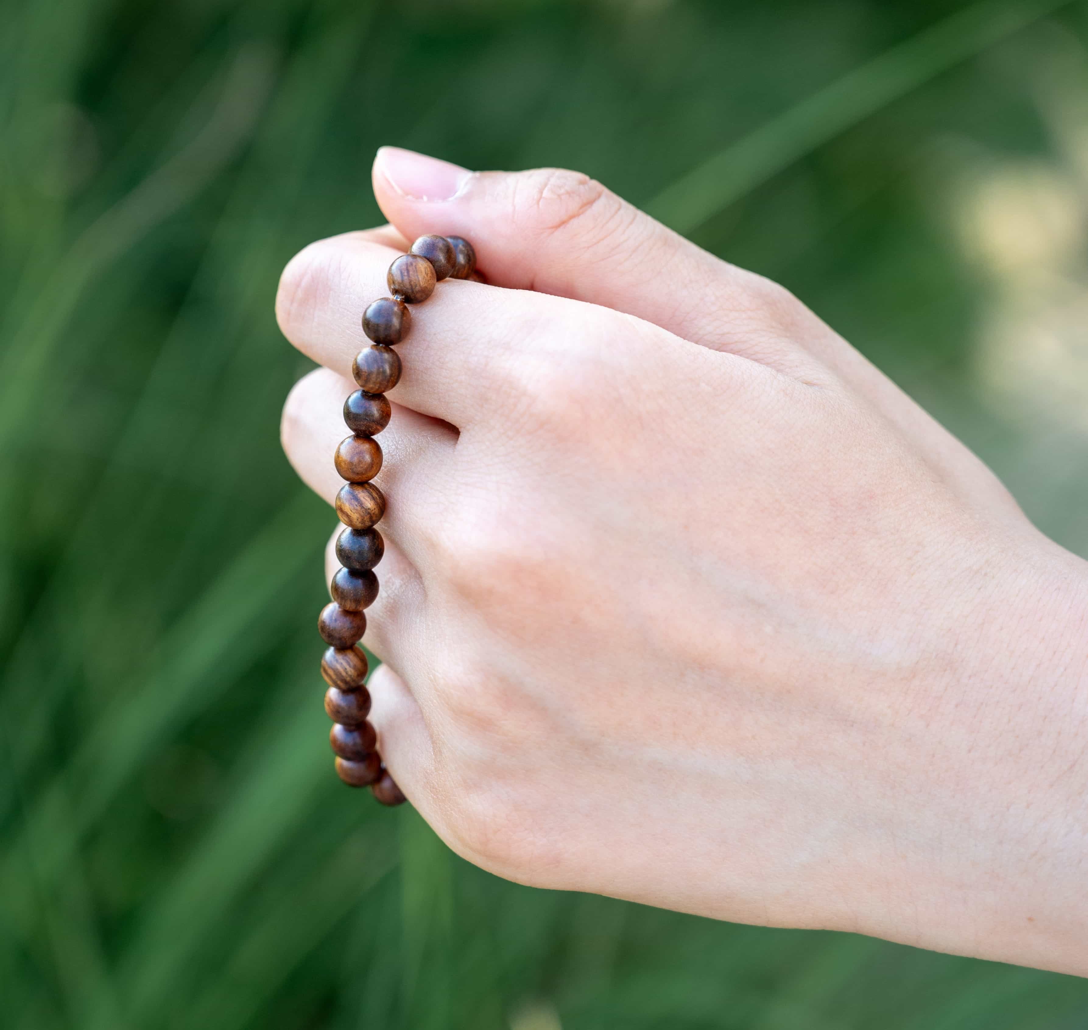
The object referred to as the beaded bracelet is roughly eight centimetres long.
